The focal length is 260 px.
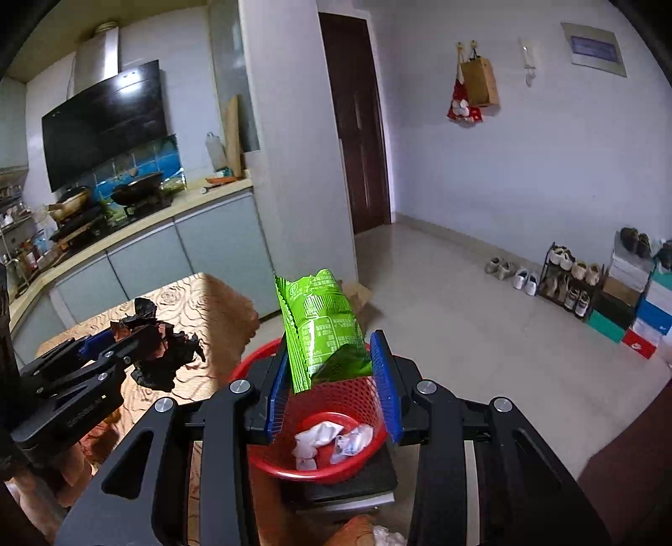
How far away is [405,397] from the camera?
73 mm

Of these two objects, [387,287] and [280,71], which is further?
[387,287]

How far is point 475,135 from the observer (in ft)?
4.491

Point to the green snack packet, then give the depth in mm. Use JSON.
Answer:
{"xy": [324, 326], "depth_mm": 102}

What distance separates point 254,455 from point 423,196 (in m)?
2.197

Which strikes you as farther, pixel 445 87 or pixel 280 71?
pixel 445 87

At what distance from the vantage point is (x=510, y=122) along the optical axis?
1.104 metres

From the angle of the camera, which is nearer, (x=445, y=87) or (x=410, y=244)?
(x=445, y=87)

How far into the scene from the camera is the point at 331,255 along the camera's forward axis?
44.71 inches

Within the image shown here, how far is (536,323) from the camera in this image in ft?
3.448

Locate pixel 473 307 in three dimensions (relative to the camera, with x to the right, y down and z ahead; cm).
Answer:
(76.4, 17.4, 126.8)

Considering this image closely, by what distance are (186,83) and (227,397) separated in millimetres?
1784

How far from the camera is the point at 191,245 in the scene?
1025mm

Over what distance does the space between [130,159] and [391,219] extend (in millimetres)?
2239

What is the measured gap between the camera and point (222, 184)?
1.083m

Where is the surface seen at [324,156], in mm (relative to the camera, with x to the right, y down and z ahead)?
(-38, -461, 928)

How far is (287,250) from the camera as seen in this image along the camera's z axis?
1012 millimetres

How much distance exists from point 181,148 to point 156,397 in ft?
4.988
